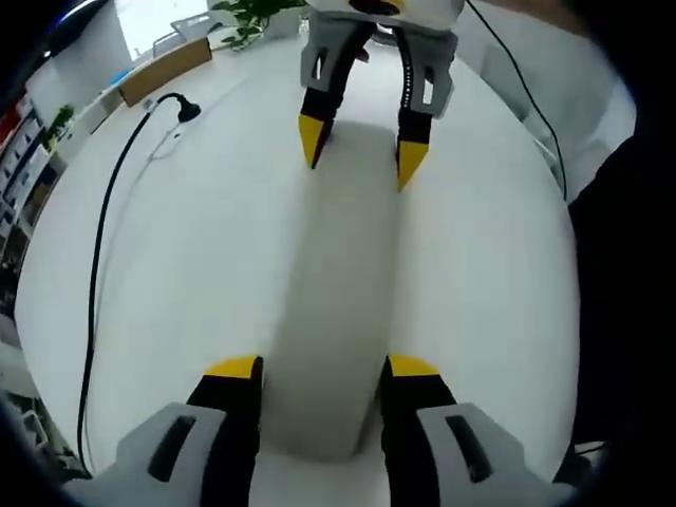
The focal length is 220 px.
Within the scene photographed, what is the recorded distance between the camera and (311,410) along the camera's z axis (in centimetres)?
10.7

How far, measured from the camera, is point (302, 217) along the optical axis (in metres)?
0.159

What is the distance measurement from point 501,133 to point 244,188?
1.244 ft

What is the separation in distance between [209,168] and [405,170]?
0.178 meters

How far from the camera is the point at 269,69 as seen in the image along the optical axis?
12.00 inches

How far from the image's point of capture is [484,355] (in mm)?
117

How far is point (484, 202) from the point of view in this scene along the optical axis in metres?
0.171

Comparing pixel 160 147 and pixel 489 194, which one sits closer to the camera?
pixel 489 194

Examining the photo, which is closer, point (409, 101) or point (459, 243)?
point (409, 101)

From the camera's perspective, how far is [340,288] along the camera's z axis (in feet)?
0.452

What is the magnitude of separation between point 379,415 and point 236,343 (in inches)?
3.87

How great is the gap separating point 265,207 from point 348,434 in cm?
16.7

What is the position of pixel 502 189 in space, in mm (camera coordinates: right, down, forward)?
(188, -70, 181)

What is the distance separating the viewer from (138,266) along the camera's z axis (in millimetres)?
142

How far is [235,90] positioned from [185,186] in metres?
0.220

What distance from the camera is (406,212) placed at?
0.162 meters

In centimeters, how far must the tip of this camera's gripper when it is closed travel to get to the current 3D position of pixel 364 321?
2.7

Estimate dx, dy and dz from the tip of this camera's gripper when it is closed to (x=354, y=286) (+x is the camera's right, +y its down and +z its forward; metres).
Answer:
(0.018, -0.030, 0.014)

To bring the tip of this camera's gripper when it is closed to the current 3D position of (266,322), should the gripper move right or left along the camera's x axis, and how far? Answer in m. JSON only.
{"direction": "left", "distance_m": 0.036}

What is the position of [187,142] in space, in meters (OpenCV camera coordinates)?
(-0.174, -0.138, 0.208)

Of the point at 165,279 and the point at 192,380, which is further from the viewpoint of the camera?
the point at 165,279

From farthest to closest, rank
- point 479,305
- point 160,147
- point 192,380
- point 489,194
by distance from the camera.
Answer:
point 160,147 > point 489,194 > point 479,305 > point 192,380

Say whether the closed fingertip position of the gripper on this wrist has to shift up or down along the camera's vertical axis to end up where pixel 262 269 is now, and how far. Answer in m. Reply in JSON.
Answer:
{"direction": "up", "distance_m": 0.040}

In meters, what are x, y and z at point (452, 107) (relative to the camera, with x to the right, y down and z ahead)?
(0.193, -0.230, 0.252)

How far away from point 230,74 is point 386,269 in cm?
47.8

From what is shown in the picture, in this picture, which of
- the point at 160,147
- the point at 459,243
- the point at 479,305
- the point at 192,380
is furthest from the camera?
the point at 160,147

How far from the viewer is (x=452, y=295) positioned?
0.444 ft
